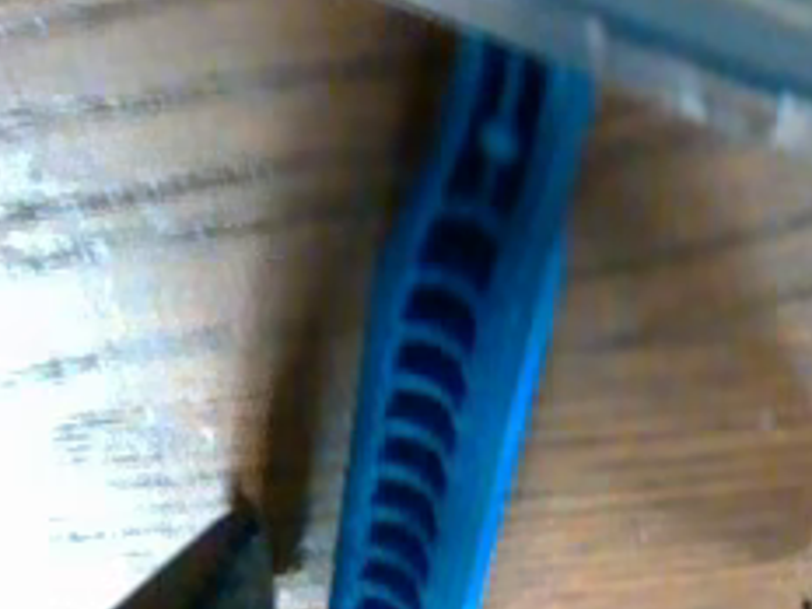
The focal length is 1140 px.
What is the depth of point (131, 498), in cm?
9.4
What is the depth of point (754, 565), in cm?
10.2
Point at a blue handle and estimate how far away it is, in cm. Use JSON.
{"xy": [477, 246], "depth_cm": 7.5}
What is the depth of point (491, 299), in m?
0.075
